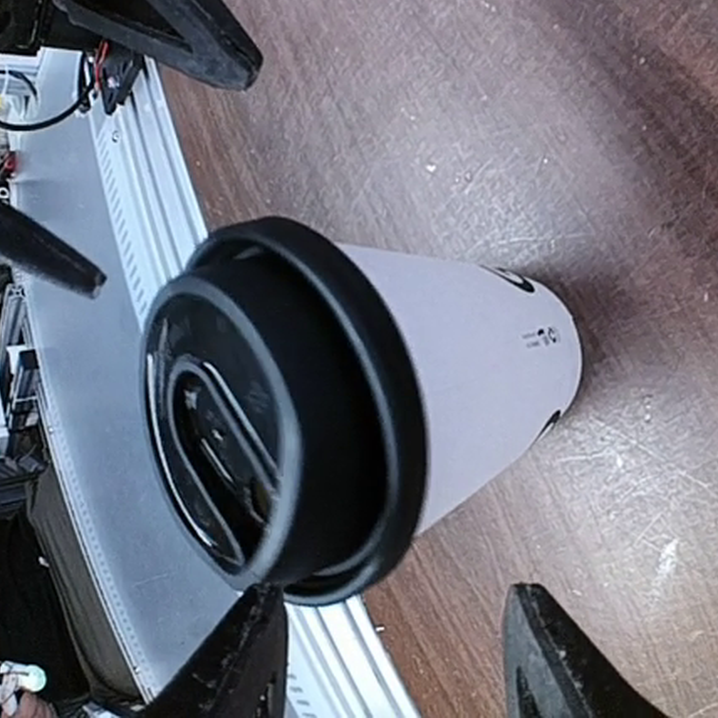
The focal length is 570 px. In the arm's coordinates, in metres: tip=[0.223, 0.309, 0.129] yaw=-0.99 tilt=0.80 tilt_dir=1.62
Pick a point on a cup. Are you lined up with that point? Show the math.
Cup: pixel (338, 391)
Going straight down, the gripper lands at: (620, 457)
Gap right in the picture ≈ -0.011 m
Gap up in the picture ≈ 0.041 m
Picture right, in the arm's axes = (cos(yaw), sin(yaw)) = (cos(-0.99), sin(-0.99)) = (0.549, -0.836)
Picture up, in the arm's axes = (-sin(yaw), cos(yaw)) = (0.836, 0.549)
Move = gap right × picture right + gap up × picture up = -0.011 × (0.549, -0.836) + 0.041 × (0.836, 0.549) = (0.028, 0.032) m
New position = tip + move = (0.223, 0.309) + (0.028, 0.032) = (0.251, 0.341) m
Length of the move = √(0.028² + 0.032²) = 0.043 m
Lined up (within 0.02 m)? 0.043 ≥ 0.02, so no
